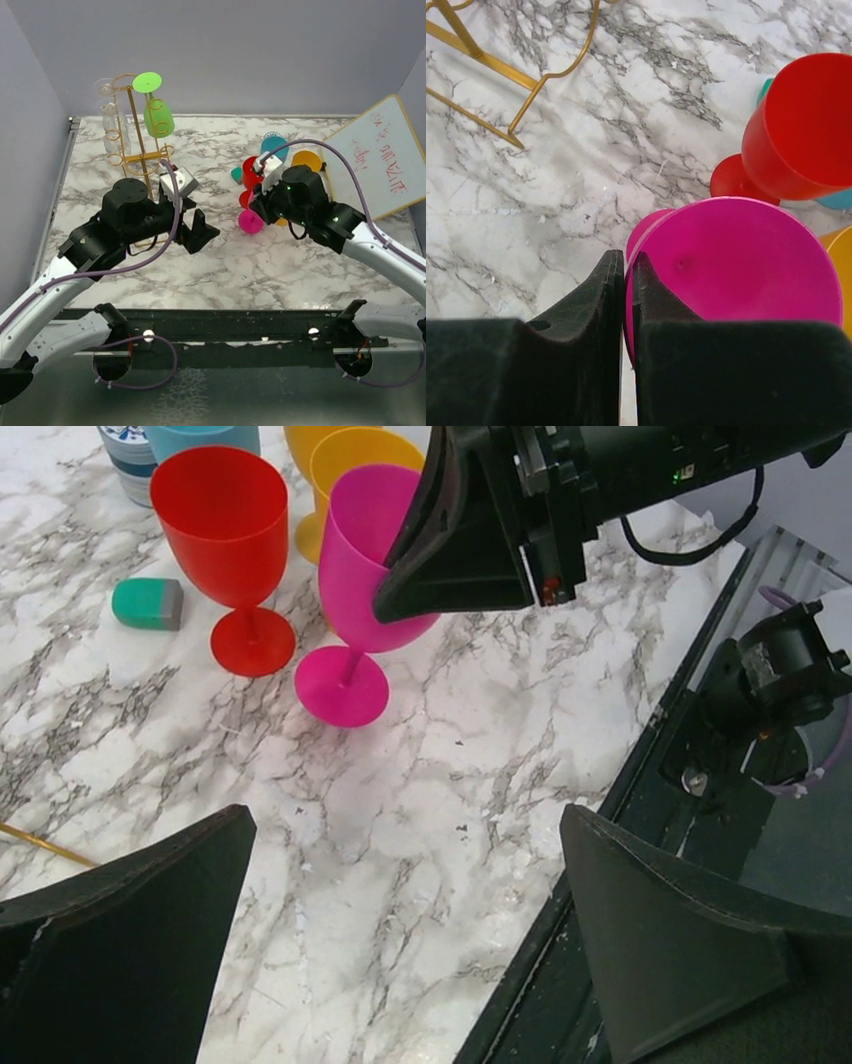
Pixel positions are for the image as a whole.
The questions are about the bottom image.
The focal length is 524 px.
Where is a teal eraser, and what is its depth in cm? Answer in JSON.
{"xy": [146, 603], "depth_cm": 45.2}
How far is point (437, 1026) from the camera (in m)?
0.391
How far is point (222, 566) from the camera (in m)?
0.334
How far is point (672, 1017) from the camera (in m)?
0.084
